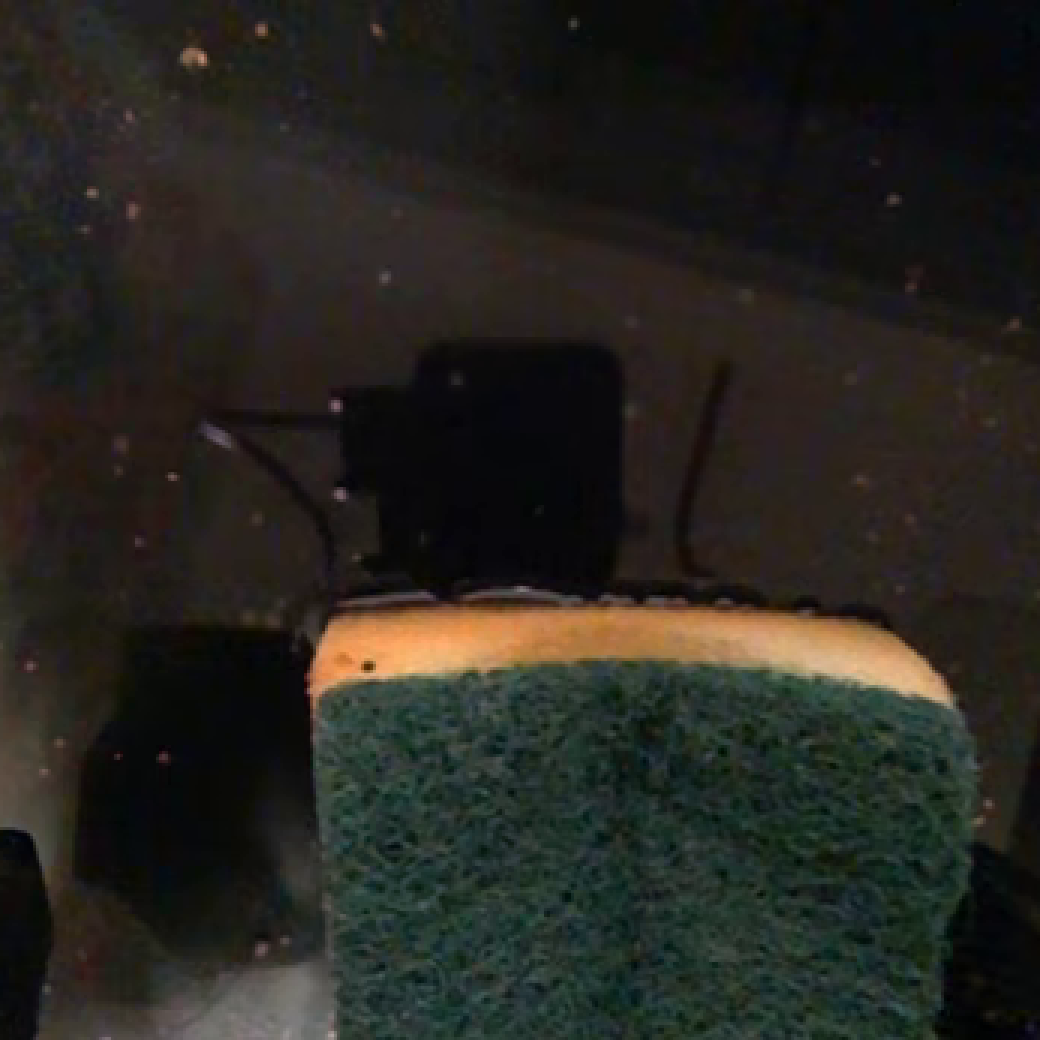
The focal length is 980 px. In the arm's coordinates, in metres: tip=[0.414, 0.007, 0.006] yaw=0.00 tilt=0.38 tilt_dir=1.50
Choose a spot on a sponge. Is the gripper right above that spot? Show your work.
Sponge: pixel (647, 792)
Going straight down, the gripper lands at: (467, 888)
Error right in the image ~ 0.015 m
Error up in the image ~ 0.015 m
Image right, in the arm's axes = (cos(yaw), sin(yaw)) = (cos(0.00), sin(0.00)) = (1.000, 0.000)
Image up, in the arm's axes = (-sin(yaw), cos(yaw)) = (0.000, 1.000)
Move = error right * image right + error up * image up = 0.015 * (1.000, 0.000) + 0.015 * (0.000, 1.000) = (0.015, 0.015) m
New position = tip + move = (0.414, 0.007) + (0.015, 0.015) = (0.429, 0.022) m
Distance to move = sqrt(0.015**2 + 0.015**2) = 0.021 m
Lined up (within 0.02 m)? 0.021 >= 0.02, so no
